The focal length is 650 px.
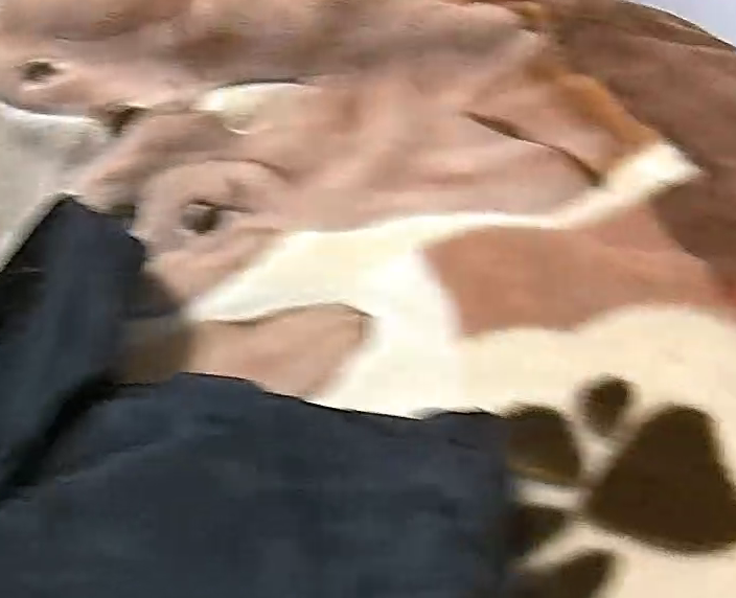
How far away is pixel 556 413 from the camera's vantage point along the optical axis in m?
0.277

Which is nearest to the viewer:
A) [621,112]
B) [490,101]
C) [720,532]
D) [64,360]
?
[720,532]

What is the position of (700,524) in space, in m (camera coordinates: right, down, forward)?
(0.130, 0.076, 0.212)

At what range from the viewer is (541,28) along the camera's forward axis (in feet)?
1.961

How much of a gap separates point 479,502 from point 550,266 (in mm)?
180

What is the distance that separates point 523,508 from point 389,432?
0.210 ft

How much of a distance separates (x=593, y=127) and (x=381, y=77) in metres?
0.226

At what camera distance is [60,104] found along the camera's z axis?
21.09 inches

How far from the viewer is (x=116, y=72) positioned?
56.4 cm

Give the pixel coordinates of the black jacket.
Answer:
(184,564)

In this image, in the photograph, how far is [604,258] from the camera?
348 millimetres

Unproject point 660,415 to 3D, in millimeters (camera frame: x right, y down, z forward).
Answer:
(128, 43, 258)

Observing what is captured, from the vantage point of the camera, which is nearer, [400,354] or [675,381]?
[675,381]

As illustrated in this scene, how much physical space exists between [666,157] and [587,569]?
0.979ft

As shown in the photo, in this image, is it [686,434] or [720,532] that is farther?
[686,434]

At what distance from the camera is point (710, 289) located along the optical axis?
295 millimetres

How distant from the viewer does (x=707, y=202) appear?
0.351m

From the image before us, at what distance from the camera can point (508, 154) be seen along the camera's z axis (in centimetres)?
48.7
